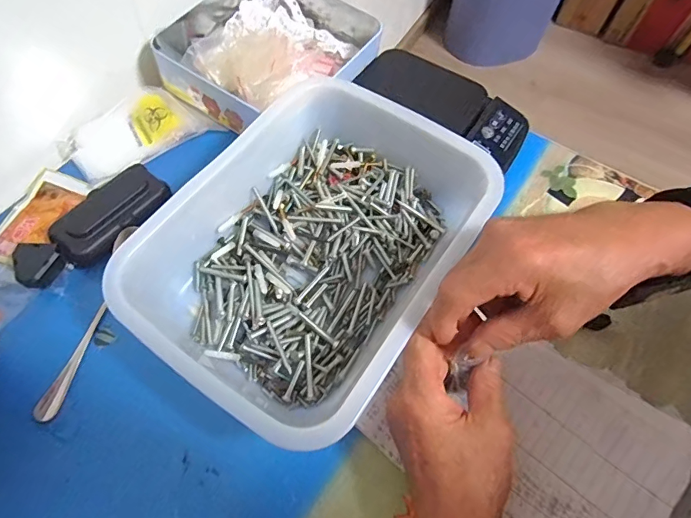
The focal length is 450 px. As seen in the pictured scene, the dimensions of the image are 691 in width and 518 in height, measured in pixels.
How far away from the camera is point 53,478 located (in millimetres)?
313

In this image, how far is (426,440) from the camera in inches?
11.09

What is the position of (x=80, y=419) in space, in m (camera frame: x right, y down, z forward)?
(-0.205, 0.124, 0.333)

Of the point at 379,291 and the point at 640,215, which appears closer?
the point at 640,215

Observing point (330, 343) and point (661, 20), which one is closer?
point (330, 343)

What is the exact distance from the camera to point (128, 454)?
1.066ft

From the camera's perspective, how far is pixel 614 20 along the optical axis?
132.8 cm

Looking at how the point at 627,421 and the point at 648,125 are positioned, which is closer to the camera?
the point at 627,421

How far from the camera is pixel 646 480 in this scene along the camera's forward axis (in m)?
0.33

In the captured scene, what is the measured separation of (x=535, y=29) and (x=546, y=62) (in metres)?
0.14

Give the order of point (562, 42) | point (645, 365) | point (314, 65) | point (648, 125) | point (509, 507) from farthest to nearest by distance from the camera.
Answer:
point (562, 42) > point (648, 125) > point (314, 65) > point (645, 365) > point (509, 507)

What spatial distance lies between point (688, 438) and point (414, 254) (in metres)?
0.23

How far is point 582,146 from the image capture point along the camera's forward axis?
1.27 metres

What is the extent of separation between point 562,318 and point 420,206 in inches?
7.17

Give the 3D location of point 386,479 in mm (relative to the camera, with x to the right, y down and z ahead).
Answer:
(29, 161, 335)

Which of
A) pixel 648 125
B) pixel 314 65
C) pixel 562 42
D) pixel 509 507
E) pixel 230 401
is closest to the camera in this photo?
pixel 230 401

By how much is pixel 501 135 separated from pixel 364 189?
0.523 feet

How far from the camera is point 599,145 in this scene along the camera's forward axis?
1.25 metres

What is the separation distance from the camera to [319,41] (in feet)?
1.75

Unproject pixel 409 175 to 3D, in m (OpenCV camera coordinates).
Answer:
(0.059, -0.079, 0.432)

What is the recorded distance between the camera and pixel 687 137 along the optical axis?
4.084ft

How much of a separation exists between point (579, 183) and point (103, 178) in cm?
46.7

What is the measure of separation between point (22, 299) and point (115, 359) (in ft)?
0.33
